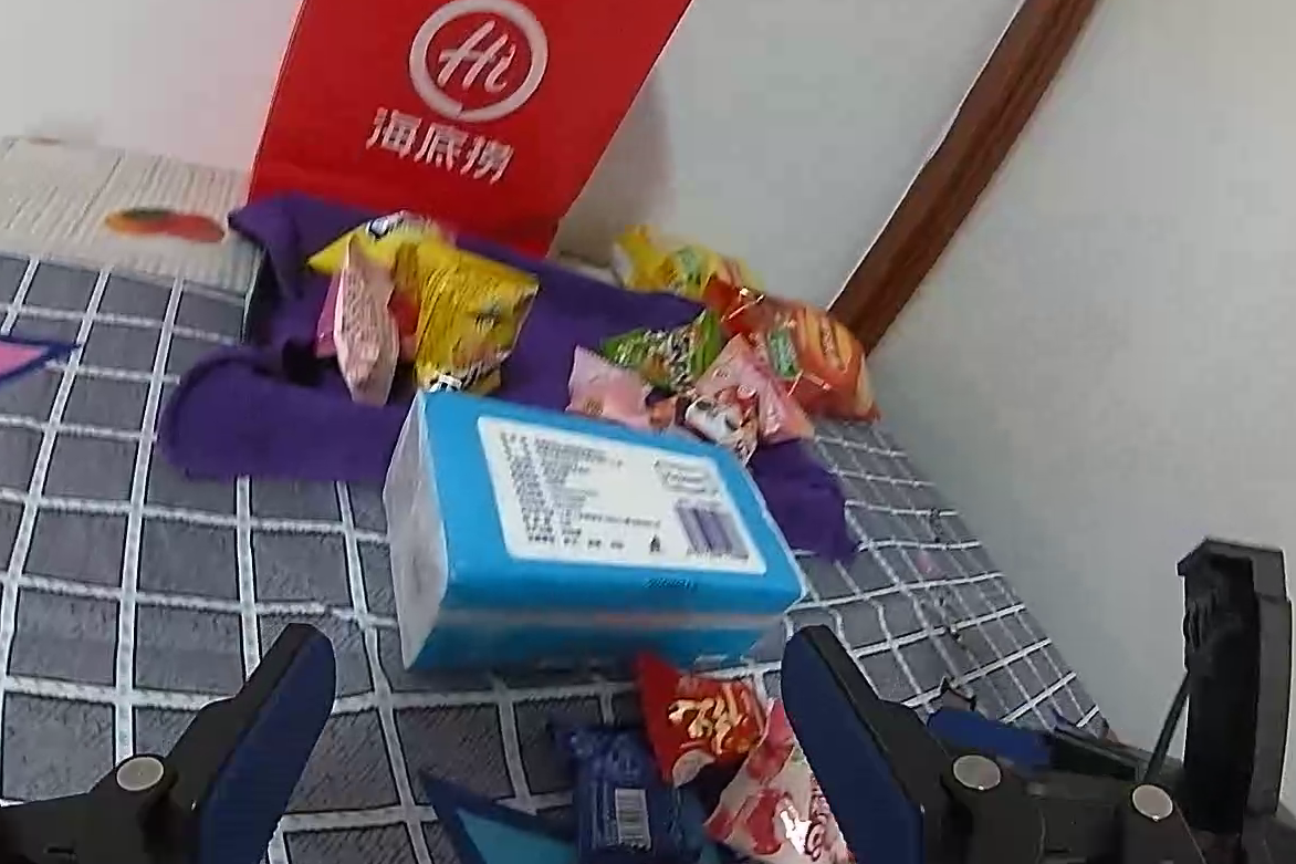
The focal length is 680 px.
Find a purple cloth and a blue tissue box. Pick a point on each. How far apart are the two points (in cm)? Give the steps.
Purple cloth: at (230, 420), depth ~ 24.0 cm
Blue tissue box: at (544, 535), depth ~ 22.0 cm
Difference across the image ~ 12.8 cm
Depth difference = 24.0 - 22.0 = 2.0 cm
Distance = sqrt(difference across the image**2 + depth difference**2) = sqrt(12.8**2 + 2.0**2) = 13.0 cm
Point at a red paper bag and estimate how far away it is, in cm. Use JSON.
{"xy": [476, 41], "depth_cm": 35.5}
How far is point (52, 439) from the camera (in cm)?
21.4
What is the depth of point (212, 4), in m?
0.363
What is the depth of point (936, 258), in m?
0.719
